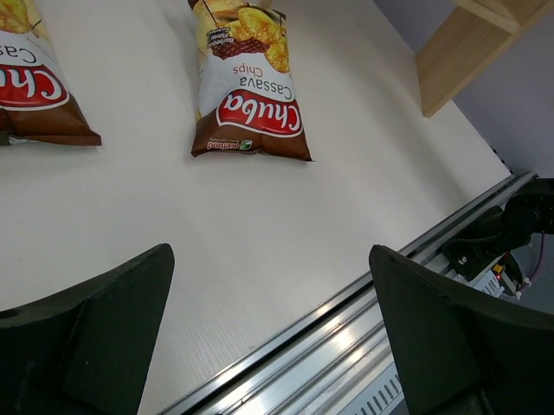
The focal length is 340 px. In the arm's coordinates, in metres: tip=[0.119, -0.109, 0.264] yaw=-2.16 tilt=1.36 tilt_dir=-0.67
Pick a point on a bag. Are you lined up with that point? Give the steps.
Bag: pixel (248, 111)
Going straight down, the gripper lands at: (192, 331)
Offset right in the picture ≈ 0.032 m
Offset up in the picture ≈ 0.271 m
Picture right, in the arm's axes = (cos(yaw), sin(yaw)) = (cos(-2.16), sin(-2.16)) = (-0.556, -0.831)
Picture up, in the arm's axes = (-sin(yaw), cos(yaw)) = (0.831, -0.556)
Move = offset right × picture right + offset up × picture up = 0.032 × (-0.556, -0.831) + 0.271 × (0.831, -0.556) = (0.207, -0.177) m
Goal = tip + move = (0.119, -0.109) + (0.207, -0.177) = (0.326, -0.286) m
Distance to move = √(0.207² + (-0.177)²) = 0.272 m
Lined up (within 0.02 m)? 0.272 ≥ 0.02, so no
